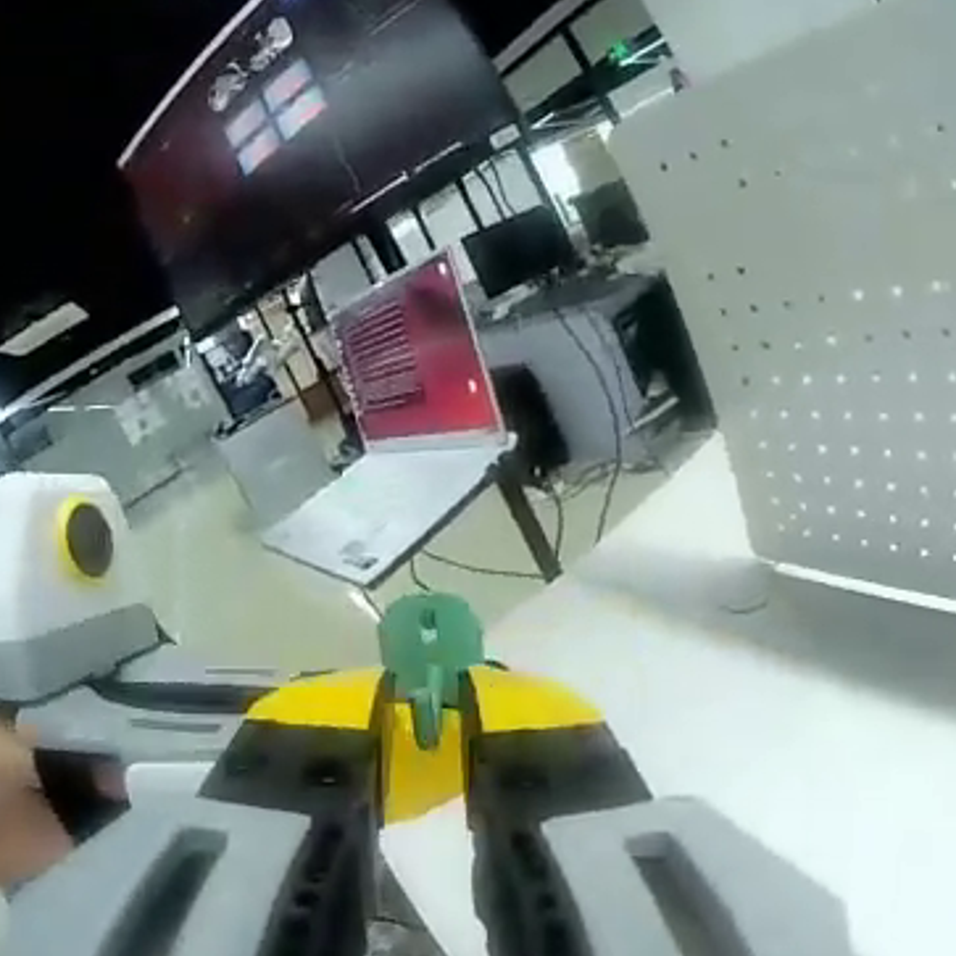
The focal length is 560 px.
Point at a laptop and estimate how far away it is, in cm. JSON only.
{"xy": [412, 364], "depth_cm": 75.7}
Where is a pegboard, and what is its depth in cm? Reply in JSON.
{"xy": [873, 214], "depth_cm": 20.3}
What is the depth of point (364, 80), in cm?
53.1
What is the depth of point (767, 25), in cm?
168.5
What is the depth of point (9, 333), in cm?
455.4
